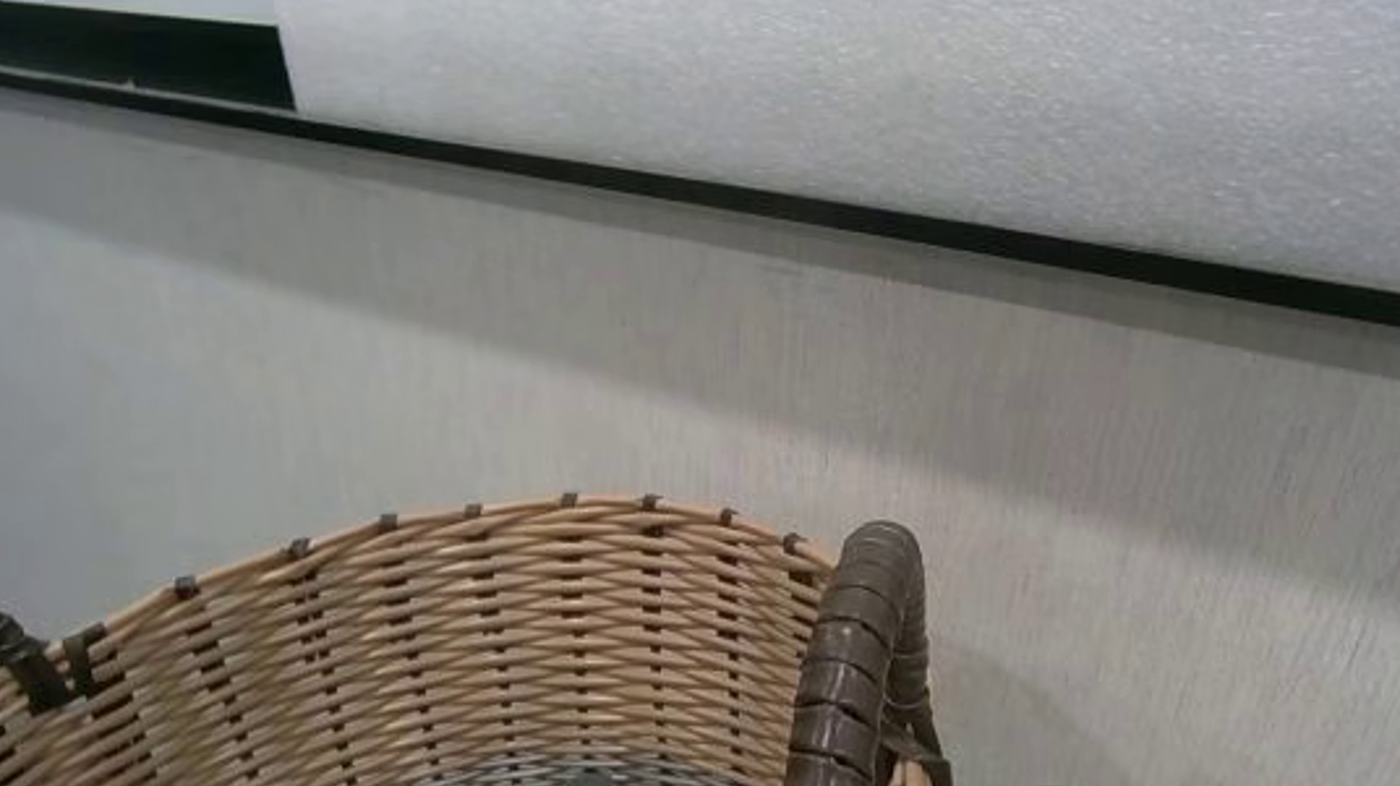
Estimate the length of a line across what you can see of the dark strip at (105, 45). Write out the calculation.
Real size ≈ 4.9 cm
Opposite edges: (101, 82), (110, 12)
Size in pixels = √((110 − 101)² + (82 − 12)²) = 71 px
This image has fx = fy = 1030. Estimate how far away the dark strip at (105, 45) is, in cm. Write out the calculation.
Depth = focal length × real size / size in pixels = 1030 × 4.9 / 71 = 71.1 cm
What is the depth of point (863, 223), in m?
0.43
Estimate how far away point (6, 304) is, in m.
1.01
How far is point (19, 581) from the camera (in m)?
1.38
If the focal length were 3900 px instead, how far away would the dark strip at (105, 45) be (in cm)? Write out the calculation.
Depth = focal length × real size / size in pixels = 3900 × 4.9 / 71 = 269.2 cm
